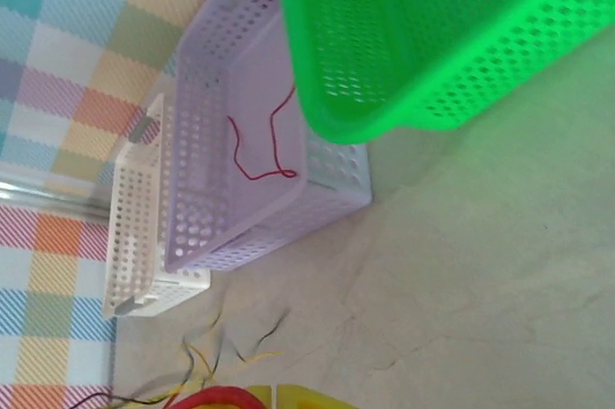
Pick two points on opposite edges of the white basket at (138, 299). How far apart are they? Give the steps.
Real size ≈ 30.1 cm
Edge pixels: (155, 314), (169, 105)
Apparent size = √((169 − 155)² + (314 − 105)²) = 209 px
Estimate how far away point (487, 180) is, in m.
0.297
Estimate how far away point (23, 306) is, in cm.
85.6
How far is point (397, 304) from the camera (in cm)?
34.0
